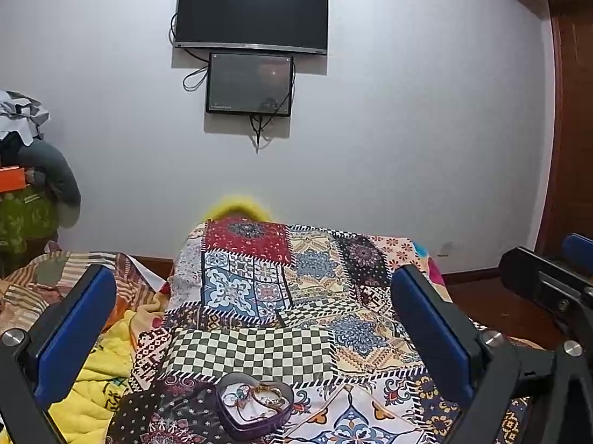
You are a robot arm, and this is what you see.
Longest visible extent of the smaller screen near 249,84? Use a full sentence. At full length, the smaller screen near 249,84 measures close to 0.387 m.
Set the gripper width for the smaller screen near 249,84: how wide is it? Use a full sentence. The width of the smaller screen near 249,84 is 0.276 m.
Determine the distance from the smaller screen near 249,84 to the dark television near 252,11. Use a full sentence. The direct distance between the smaller screen near 249,84 and the dark television near 252,11 works out to 0.364 m.
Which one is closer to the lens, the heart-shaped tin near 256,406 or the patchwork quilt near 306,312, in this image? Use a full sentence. Between the patchwork quilt near 306,312 and the heart-shaped tin near 256,406, the nearer to the camera turns out to be the heart-shaped tin.
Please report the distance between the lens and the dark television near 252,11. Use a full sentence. The z-distance from the camera to the dark television near 252,11 is 1.432 m.
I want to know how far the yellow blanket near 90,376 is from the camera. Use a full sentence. The camera is separated from the yellow blanket near 90,376 by 0.408 m.
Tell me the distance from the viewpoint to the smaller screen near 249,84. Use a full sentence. The image puts the smaller screen near 249,84 at a depth of 1.481 m.
